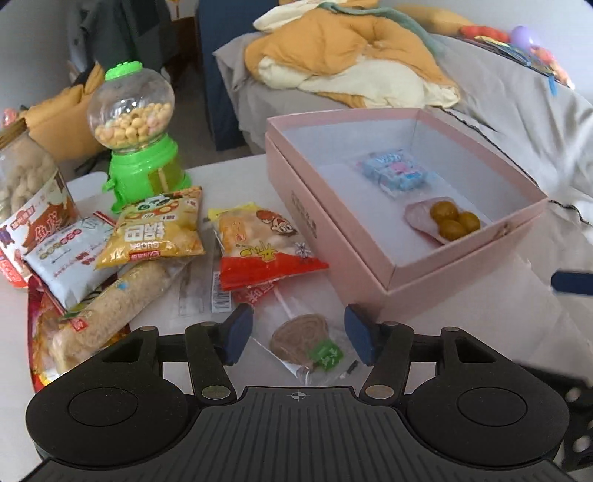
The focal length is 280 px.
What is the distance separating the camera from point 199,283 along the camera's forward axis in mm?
183

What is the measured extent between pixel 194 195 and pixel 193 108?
2246 mm

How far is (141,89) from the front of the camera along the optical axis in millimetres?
179

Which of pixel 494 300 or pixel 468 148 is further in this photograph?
pixel 468 148

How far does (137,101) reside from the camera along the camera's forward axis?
0.180 meters

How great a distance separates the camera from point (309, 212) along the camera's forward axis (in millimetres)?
188

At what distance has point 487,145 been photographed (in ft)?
1.835

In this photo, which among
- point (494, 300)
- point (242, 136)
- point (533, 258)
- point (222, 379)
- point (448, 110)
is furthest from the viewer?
point (242, 136)

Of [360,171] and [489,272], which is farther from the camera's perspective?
[360,171]

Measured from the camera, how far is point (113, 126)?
0.179m

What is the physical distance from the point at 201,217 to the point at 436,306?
0.203 m

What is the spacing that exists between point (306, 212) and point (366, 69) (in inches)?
25.53

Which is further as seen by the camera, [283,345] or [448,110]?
[448,110]

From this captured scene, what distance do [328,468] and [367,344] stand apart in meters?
0.064

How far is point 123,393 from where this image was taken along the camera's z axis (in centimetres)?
5.2

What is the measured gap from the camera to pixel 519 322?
155 millimetres

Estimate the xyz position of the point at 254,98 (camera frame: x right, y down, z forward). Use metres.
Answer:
(-0.159, -0.542, 0.913)

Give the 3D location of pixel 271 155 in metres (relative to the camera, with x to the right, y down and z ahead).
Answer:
(-0.024, -0.081, 0.242)

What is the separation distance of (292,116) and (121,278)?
7.84 inches

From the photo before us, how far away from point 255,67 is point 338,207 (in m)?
0.964

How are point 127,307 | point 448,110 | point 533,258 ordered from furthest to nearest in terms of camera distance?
point 448,110 → point 533,258 → point 127,307

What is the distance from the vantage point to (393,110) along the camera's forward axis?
27.4 cm

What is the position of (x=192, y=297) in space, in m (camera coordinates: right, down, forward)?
(-0.071, 0.035, 0.176)
